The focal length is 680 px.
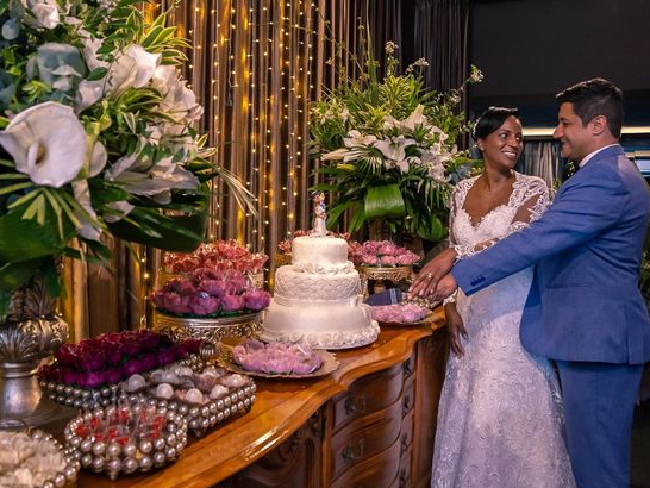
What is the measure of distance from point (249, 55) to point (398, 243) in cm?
132

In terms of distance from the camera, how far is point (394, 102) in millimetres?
3448

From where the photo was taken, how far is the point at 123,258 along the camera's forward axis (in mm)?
2573

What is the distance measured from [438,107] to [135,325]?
2.16 meters

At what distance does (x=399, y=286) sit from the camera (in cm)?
357

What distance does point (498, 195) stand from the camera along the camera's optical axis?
3016 millimetres

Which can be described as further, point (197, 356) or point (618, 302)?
point (618, 302)

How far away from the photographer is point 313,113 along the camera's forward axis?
3950 millimetres

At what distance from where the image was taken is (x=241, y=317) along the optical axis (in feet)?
6.40

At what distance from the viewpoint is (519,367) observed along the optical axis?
285cm

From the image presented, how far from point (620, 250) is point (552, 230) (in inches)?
11.4

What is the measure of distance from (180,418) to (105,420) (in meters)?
0.14

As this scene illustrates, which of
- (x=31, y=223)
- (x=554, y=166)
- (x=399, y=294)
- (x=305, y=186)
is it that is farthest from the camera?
(x=554, y=166)

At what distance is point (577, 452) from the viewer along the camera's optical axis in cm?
271

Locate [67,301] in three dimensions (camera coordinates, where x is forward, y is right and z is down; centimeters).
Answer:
(228, -87, 19)

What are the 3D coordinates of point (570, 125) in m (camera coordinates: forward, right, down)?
(2.70, 0.98, -0.47)

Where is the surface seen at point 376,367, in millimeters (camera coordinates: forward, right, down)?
(2204, 169, 402)

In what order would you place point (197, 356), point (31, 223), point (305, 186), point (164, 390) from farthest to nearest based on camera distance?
point (305, 186)
point (197, 356)
point (164, 390)
point (31, 223)

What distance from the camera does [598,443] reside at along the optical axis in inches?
105

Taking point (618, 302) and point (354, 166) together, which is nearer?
point (618, 302)

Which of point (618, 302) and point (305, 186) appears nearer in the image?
point (618, 302)

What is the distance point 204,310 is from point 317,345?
1.71 feet

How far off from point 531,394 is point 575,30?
15.3 feet
